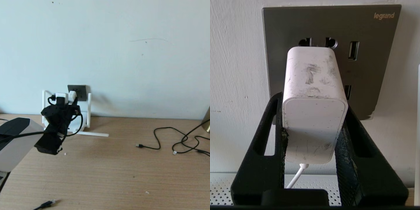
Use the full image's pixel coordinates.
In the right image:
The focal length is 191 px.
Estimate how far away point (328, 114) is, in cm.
9.1
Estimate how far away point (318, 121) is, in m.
0.094
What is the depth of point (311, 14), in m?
0.117
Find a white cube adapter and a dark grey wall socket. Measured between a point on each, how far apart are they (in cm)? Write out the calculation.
White cube adapter: pixel (314, 102), depth: about 8.7 cm
Dark grey wall socket: pixel (331, 25), depth: about 12.0 cm
Gap across the image: about 5.2 cm
Depth gap = 12.0 - 8.7 = 3.3 cm
Straight-line distance = sqrt(gap across the image^2 + depth gap^2) = sqrt(5.2^2 + 3.3^2) = 6.2 cm
